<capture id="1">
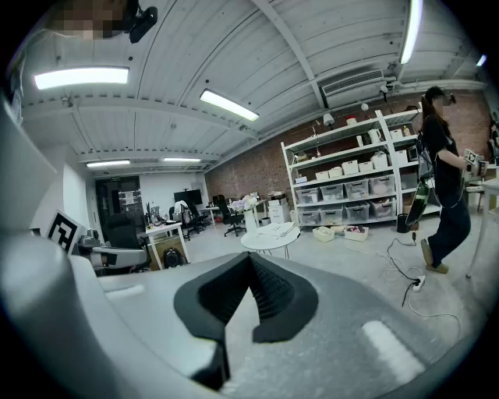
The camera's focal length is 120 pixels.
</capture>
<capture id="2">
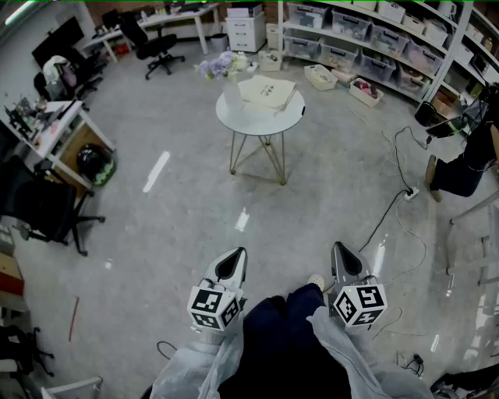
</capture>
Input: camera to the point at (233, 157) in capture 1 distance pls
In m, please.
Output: 4.34
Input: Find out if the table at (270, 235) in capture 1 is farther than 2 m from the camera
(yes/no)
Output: No.
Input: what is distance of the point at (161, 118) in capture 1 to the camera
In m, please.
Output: 1.87
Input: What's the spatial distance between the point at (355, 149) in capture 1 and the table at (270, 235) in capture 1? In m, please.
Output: 2.05
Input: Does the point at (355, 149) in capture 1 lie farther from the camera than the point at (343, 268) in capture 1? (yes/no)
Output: Yes.
